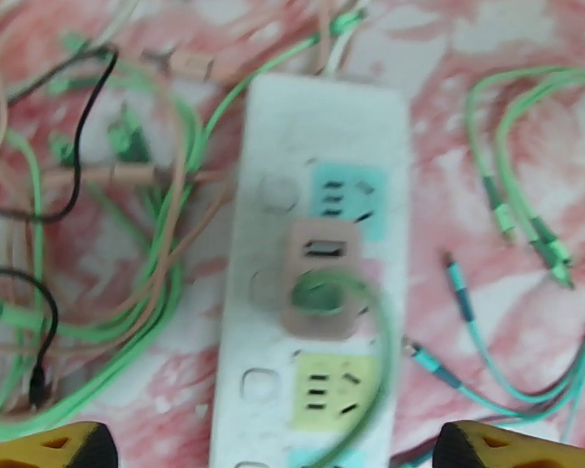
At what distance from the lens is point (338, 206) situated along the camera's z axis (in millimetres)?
205

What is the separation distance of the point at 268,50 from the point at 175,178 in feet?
0.305

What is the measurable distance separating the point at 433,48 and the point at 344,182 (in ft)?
0.407

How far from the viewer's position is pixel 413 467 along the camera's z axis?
207 millimetres

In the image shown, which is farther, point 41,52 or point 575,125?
point 575,125

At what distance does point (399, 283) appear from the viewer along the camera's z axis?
0.201m

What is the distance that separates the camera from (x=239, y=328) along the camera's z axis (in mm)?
191

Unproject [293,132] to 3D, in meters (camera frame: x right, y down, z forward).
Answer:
(0.001, -0.046, 0.209)

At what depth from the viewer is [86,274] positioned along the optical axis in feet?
0.715

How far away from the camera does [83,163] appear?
0.749 ft

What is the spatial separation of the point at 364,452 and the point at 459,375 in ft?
0.235

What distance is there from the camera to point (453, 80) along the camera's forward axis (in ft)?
0.849

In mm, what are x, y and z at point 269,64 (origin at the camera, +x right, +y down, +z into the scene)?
(-12, -92, 245)

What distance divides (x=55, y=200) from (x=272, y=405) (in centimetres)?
15.1

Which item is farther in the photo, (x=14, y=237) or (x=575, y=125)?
(x=575, y=125)

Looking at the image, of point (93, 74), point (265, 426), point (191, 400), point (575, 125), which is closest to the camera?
point (265, 426)

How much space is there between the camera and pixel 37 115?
23.1 centimetres
